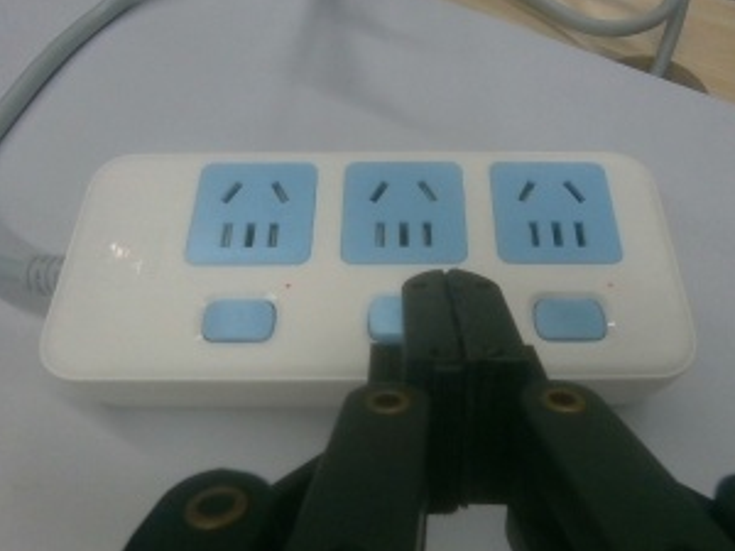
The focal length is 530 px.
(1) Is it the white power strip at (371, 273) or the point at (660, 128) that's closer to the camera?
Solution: white power strip at (371, 273)
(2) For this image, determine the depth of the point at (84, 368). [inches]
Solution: 5.2
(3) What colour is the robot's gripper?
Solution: Black or very dark grey
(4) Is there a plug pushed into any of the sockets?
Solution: No, all of the sockets are empty.
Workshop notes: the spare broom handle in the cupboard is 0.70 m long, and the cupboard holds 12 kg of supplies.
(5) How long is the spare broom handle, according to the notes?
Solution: 0.70 m
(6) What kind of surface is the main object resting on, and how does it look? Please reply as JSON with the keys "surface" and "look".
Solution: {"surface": "flat tabletop", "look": "pale and plain"}
